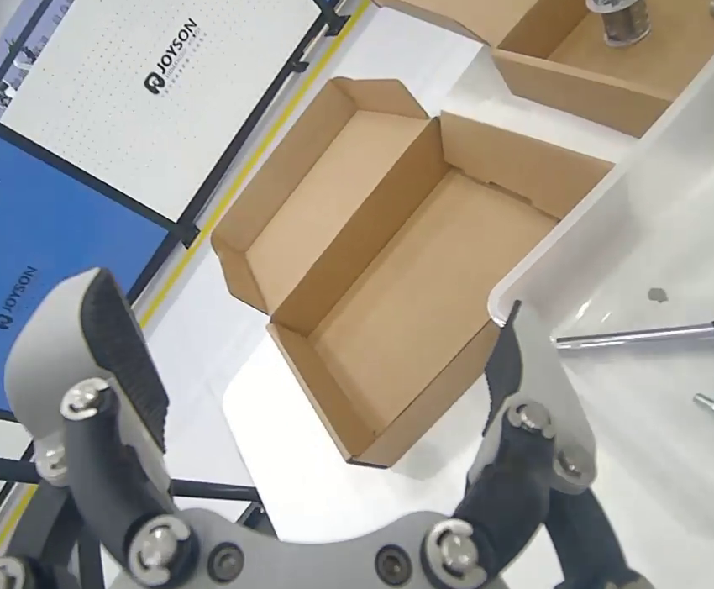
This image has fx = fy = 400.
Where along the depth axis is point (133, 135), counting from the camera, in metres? approximately 1.733 metres
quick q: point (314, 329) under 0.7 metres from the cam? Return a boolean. true
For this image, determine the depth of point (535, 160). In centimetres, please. approximately 38.9 centimetres
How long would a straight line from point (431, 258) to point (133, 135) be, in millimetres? approximately 1838 millimetres
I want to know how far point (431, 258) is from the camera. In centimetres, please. approximately 46.7 centimetres
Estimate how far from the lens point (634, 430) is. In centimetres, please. approximately 31.1 centimetres
